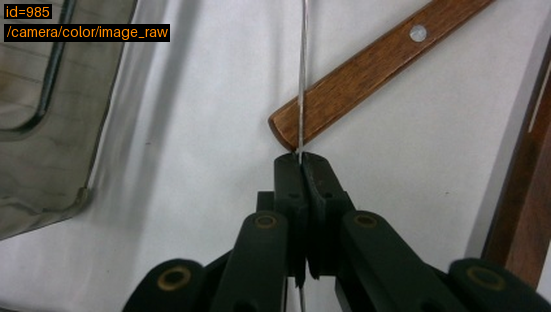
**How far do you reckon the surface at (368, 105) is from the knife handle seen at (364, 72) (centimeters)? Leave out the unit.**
1.5

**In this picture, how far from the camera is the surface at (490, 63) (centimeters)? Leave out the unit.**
10.9

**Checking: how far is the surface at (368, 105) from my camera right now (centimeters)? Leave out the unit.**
11.0

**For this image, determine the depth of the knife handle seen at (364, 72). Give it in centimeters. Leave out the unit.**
10.1

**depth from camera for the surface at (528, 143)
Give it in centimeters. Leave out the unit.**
10.3

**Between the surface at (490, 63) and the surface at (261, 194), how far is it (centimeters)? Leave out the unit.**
10.3

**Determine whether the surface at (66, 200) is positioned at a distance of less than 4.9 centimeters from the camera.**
Nope.

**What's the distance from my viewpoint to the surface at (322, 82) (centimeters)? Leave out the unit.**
10.1

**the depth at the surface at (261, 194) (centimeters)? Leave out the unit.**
8.8

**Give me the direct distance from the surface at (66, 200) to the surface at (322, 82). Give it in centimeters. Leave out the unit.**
10.1

